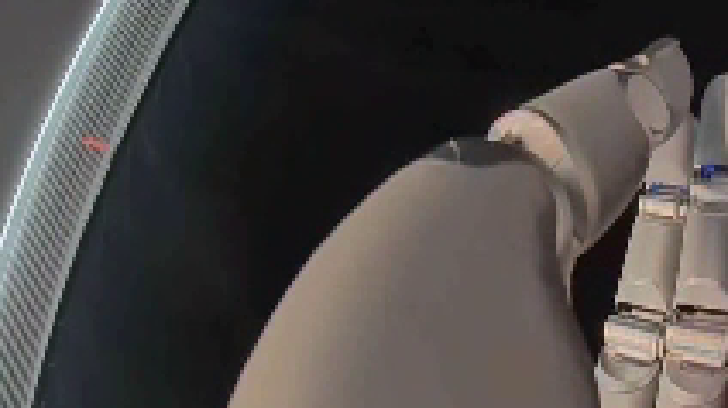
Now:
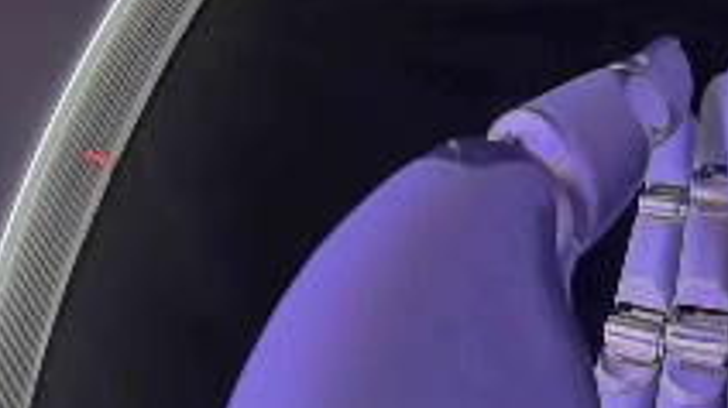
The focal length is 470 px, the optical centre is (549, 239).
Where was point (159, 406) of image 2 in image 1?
[164, 388]
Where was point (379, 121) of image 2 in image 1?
[379, 97]
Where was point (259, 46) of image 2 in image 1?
[258, 27]
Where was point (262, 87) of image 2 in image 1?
[262, 67]
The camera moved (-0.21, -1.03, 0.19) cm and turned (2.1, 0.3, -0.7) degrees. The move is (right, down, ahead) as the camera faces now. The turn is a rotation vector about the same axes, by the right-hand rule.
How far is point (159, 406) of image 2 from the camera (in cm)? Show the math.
In image 1: (164, 388)
Lens distortion: too large to triangulate
Estimated depth ≈ 69.7 cm
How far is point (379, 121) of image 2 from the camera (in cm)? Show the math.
In image 1: (379, 97)
Lens distortion: too large to triangulate
Estimated depth ≈ 80.2 cm
